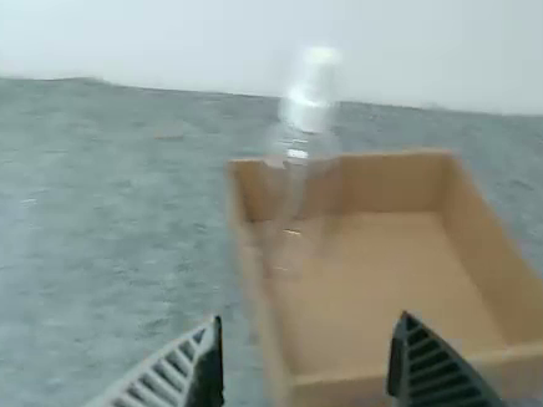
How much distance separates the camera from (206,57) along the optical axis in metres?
0.586

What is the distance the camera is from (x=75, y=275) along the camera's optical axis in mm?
343

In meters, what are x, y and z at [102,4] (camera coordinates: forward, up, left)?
(0.548, 0.186, 0.158)

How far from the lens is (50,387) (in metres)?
0.291

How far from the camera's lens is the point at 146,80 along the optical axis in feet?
1.957

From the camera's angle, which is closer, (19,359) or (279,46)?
(19,359)

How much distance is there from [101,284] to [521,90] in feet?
1.583

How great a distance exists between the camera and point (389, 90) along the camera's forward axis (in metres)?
0.608

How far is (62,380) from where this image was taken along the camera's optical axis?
0.294 meters

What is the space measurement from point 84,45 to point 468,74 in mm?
392

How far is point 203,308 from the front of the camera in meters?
0.334

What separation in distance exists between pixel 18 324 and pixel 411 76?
0.449 metres

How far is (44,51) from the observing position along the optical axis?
1.880 feet

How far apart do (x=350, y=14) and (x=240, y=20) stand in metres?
0.106

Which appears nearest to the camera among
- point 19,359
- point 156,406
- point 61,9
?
point 156,406

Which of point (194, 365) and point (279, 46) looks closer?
point (194, 365)

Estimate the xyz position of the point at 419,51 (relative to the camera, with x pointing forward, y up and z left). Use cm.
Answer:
(58.2, 15.3, -15.0)
